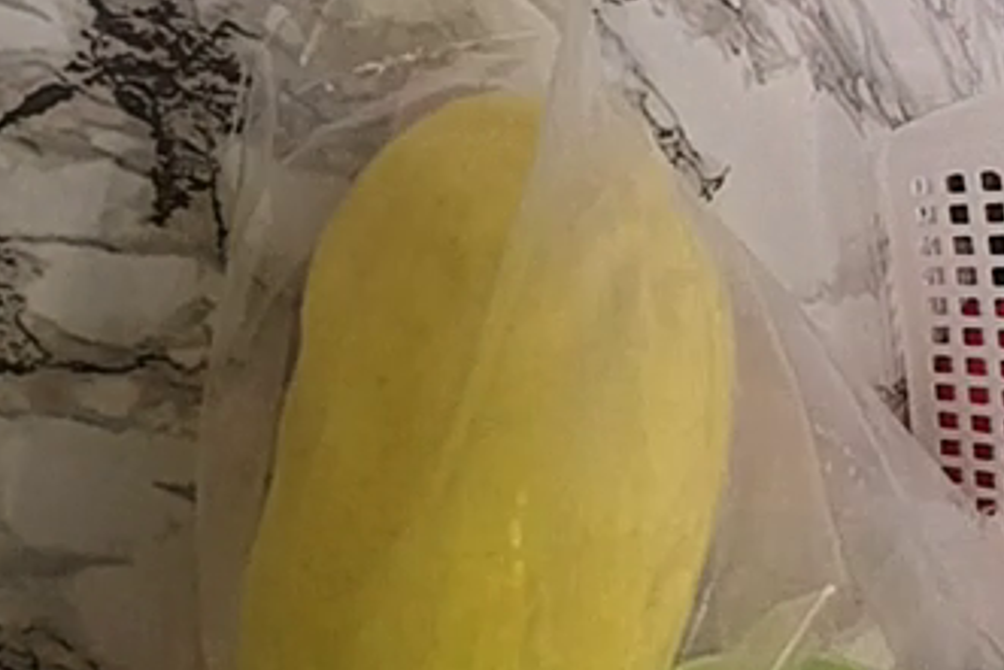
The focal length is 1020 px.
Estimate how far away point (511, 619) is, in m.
0.084
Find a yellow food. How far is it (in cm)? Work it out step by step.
Location: (505, 428)
Edge pixels: (275, 463), (705, 553)
Apparent size = √((705 - 275)² + (553 - 463)²) = 439 px
Real size ≈ 4.1 cm
Distance from the camera = focal length × real size / apparent size = 1020 × 4.1 / 439 = 9.5 cm
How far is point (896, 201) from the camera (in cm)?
32.6
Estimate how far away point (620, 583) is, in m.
0.088
